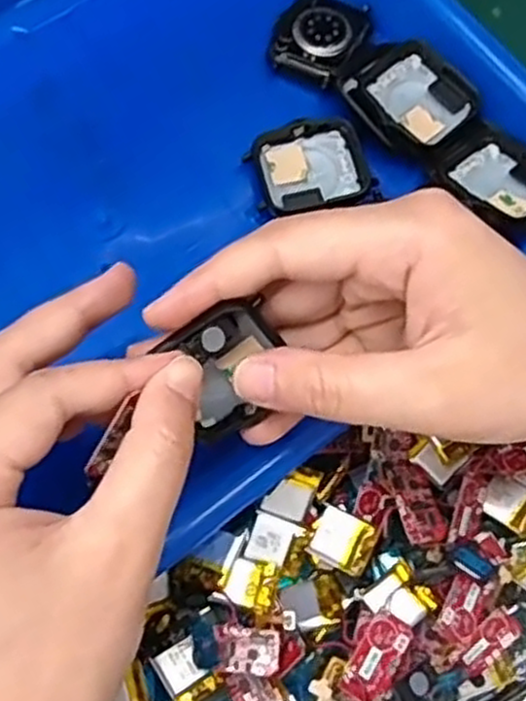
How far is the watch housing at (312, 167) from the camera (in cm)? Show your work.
Edge pixels: (261, 187), (361, 149)
Actual size ≈ 4.3 cm
Size in the image = √((361 - 261)² + (187 - 149)²) = 107 px
Focal length ≈ 780 px
Distance = focal length · actual size / size in the image = 780 · 4.3 / 107 = 31.3 cm
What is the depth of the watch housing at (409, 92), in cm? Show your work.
Edge pixels: (370, 53), (449, 139)
Actual size ≈ 4.7 cm
Size in the image = √((449 - 370)² + (139 - 53)²) = 117 px
Distance = focal length · actual size / size in the image = 780 · 4.7 / 117 = 31.3 cm
